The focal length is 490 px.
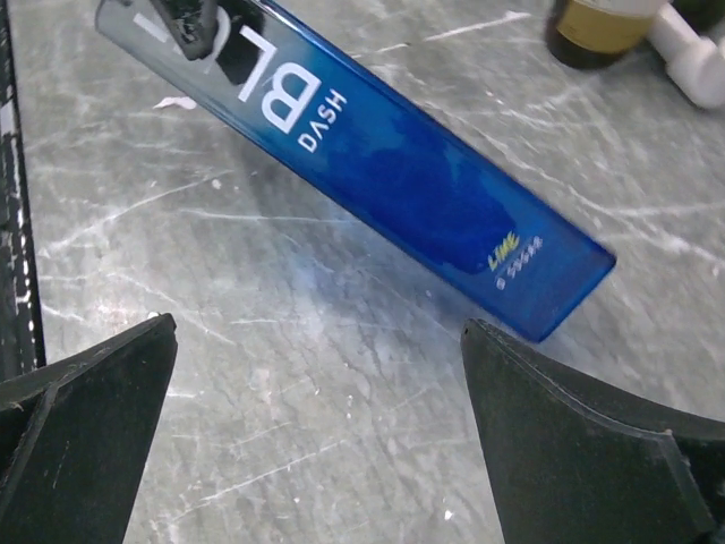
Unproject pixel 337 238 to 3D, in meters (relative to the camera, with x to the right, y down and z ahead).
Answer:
(-0.018, -0.023, 0.345)

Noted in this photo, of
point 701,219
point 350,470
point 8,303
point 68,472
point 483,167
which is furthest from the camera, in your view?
point 701,219

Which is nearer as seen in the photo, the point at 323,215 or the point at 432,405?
the point at 432,405

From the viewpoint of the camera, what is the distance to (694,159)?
388mm

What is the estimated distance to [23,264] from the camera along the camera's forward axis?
32.3 centimetres

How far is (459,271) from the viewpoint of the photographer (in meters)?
0.242

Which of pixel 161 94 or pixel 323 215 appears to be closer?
pixel 323 215

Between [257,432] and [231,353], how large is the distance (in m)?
0.052

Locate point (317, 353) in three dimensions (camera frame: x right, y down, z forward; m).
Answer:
(-0.029, 0.052, 0.315)

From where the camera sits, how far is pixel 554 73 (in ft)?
1.351

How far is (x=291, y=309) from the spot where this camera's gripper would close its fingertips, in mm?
179

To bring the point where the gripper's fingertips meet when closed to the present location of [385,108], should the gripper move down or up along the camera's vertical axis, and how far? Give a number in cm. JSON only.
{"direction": "up", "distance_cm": 9.3}

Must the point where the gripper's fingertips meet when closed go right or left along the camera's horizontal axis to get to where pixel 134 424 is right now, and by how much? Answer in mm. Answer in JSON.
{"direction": "left", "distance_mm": 42}

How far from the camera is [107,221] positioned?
1.113ft

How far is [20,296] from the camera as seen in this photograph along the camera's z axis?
1.034 ft

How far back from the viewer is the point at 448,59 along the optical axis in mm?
410

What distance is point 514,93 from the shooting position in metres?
0.401

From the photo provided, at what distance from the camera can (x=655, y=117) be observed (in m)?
0.401

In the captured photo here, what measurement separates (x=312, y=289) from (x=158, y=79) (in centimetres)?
22.1

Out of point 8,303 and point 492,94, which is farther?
point 492,94

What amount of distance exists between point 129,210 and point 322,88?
0.635ft

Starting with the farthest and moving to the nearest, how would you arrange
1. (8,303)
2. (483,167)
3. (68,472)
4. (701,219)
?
(701,219), (8,303), (483,167), (68,472)

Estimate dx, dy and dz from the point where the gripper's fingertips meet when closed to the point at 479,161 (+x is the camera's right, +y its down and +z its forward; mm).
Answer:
(68, -69, 80)

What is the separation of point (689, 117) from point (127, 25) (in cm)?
41.1

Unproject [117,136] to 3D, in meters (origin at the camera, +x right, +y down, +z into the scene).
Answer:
(-0.189, -0.104, 0.365)

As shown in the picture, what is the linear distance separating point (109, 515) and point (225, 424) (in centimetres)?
19.6

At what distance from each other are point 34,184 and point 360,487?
313 mm
